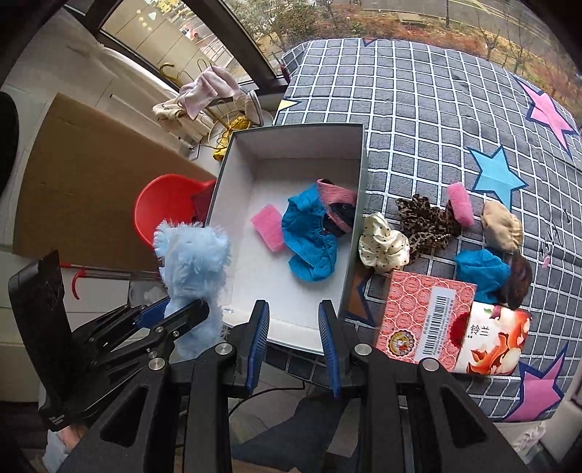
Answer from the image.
farther from camera (the blue cloth at (314, 247) vs the tan cloth at (382, 248)):
The blue cloth
the blue cloth at (314, 247) / the tan cloth at (382, 248) distance:
9.6 centimeters
the blue cloth at (314, 247) len:
12.0 centimeters
